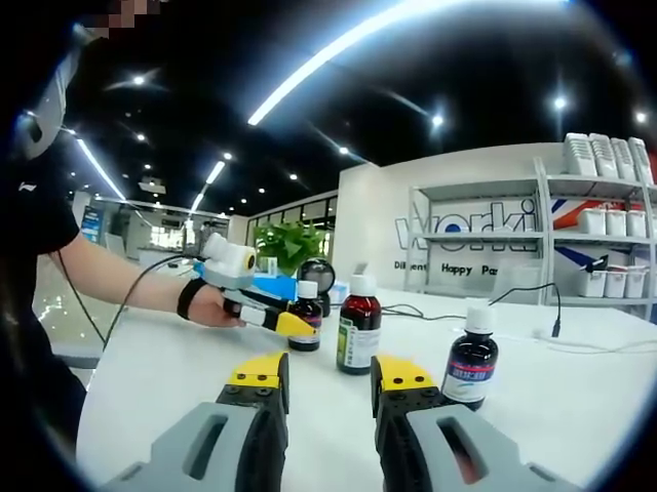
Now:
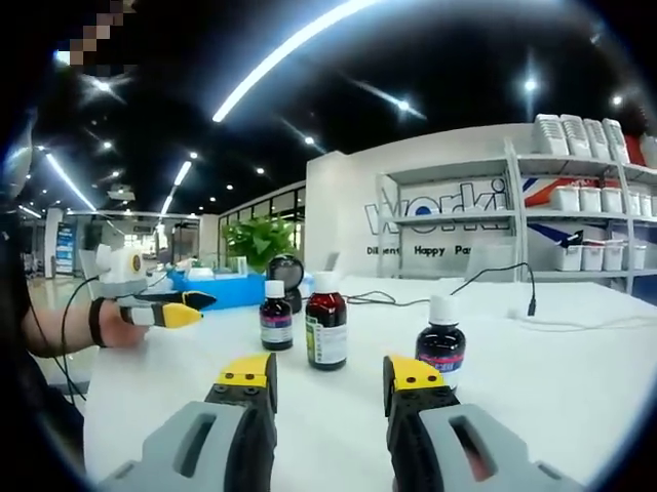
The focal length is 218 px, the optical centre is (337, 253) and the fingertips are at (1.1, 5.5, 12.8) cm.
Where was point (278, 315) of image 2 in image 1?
[309, 315]
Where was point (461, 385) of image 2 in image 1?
[488, 397]
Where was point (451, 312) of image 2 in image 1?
[487, 321]
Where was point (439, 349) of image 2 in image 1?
[474, 357]
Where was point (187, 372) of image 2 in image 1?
[208, 366]
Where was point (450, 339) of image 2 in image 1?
[484, 348]
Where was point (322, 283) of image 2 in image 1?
[360, 286]
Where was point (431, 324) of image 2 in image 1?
[467, 332]
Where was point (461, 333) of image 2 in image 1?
[494, 343]
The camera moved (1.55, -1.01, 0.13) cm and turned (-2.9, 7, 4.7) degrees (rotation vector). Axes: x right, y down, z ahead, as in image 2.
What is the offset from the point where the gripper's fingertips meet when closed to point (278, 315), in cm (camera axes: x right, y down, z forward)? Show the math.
In image 1: (309, 315)
Lens distortion: too large to triangulate
Estimated depth ≈ 28.3 cm
Right of the camera ≈ -8.0 cm
Down from the camera ≈ 8.5 cm
Offset = (right, down, depth) - fingertips = (-8.0, 8.5, 28.3) - (1.1, 5.5, 12.8) = (-9.1, 3.0, 15.5) cm
Between the fingers? no
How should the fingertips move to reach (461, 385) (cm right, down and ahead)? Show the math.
In image 1: (488, 397)
Lens distortion: too large to triangulate
Estimated depth ≈ 16.8 cm
Right of the camera ≈ 12.9 cm
Down from the camera ≈ 13.8 cm
Offset = (right, down, depth) - fingertips = (12.9, 13.8, 16.8) - (1.1, 5.5, 12.8) = (11.8, 8.3, 4.0) cm
Between the fingers? no
